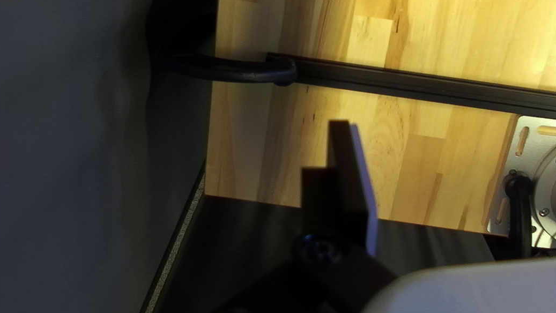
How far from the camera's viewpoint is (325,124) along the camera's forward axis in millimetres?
538

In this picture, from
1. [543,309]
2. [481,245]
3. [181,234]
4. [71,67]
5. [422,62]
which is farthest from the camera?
[181,234]

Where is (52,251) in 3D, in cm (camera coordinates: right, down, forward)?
(-19.1, 8.0, 48.3)

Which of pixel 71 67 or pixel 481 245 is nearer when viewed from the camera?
pixel 71 67

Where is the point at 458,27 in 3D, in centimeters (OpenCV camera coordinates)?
(15.8, -11.3, 49.2)

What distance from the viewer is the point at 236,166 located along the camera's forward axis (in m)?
0.56

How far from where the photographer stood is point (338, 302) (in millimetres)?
93

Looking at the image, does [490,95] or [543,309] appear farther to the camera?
[490,95]

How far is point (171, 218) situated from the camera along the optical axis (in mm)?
817

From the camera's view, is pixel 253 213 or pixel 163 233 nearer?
pixel 253 213

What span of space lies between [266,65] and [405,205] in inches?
8.20

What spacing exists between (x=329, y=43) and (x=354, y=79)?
0.130 ft

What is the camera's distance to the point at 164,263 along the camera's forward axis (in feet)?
2.87

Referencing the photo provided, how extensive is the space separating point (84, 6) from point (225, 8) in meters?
0.12

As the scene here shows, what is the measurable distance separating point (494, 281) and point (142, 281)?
707mm

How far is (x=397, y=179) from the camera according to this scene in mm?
558

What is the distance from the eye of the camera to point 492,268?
0.256ft

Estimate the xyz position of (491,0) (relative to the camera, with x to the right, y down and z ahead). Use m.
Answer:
(0.183, -0.133, 0.480)

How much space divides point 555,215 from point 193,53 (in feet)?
1.21

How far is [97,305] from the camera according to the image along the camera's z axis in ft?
1.99

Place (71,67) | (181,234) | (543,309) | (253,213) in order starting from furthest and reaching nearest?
(181,234), (253,213), (71,67), (543,309)

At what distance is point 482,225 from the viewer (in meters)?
0.57

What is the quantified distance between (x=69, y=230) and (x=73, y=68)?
14.7 centimetres
